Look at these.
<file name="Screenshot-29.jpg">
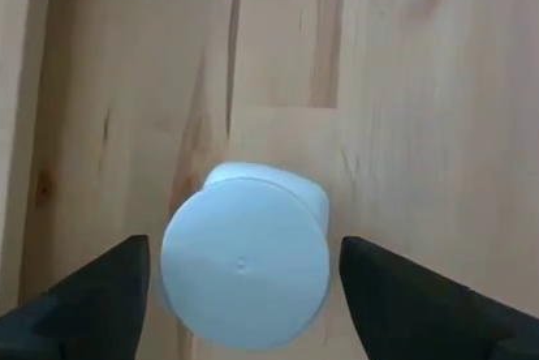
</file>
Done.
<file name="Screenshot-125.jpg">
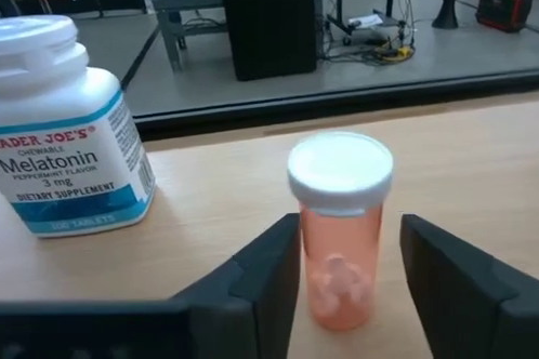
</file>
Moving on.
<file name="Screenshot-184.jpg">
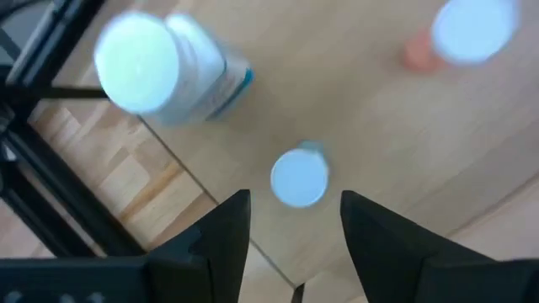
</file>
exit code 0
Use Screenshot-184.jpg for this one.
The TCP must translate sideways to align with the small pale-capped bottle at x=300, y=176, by 0.3 cm to the right.
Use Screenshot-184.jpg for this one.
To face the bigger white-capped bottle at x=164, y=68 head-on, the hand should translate 5.3 cm to the left and 5.0 cm up.
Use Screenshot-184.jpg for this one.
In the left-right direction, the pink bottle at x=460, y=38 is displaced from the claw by 6.5 cm to the right.
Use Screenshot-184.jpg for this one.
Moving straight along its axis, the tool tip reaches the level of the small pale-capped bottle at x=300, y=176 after 2.2 cm.
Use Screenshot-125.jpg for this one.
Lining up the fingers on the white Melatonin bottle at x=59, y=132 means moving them 10.5 cm to the left and 2.4 cm up.
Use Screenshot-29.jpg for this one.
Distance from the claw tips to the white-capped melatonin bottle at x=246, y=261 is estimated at 0.7 cm.
